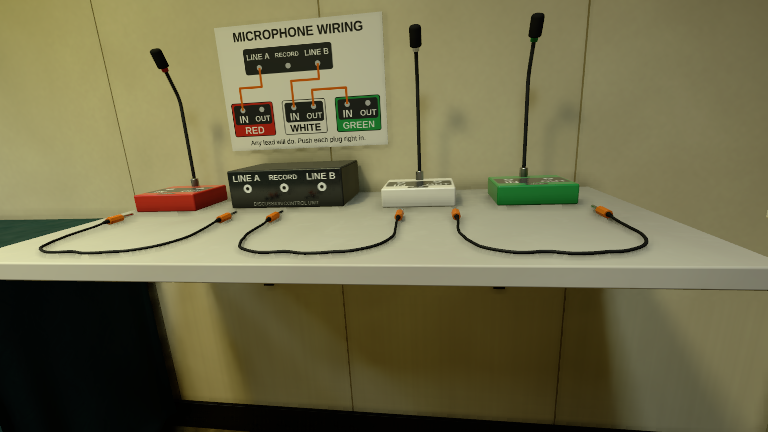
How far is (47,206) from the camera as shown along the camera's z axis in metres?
1.06

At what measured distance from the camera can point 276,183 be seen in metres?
0.76

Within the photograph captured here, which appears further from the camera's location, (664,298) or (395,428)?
(395,428)

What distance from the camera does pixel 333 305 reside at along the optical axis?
1.01m

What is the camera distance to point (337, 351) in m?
1.05

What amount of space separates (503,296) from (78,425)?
1108 mm

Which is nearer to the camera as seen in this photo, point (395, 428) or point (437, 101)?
point (437, 101)

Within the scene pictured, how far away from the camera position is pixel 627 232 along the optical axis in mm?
492

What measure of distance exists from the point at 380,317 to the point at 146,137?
0.82m

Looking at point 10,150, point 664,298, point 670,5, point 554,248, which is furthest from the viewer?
point 10,150

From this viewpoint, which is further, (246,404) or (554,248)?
(246,404)

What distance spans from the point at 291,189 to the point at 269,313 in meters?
0.48

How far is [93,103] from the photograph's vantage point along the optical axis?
3.146ft

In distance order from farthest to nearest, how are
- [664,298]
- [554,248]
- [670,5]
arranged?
[664,298] → [670,5] → [554,248]

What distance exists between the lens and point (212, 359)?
3.688ft

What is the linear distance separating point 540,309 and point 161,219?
0.94 meters

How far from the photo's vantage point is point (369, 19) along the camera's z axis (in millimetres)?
809

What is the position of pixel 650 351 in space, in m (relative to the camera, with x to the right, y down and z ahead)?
(0.703, 0.357, 0.920)

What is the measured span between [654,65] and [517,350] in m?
0.77

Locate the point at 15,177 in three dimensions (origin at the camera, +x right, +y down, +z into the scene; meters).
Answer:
(-1.113, -0.116, 1.053)

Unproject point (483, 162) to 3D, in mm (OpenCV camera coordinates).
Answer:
(245, -132, 858)

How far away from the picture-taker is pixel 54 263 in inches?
19.23

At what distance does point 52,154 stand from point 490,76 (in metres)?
1.24
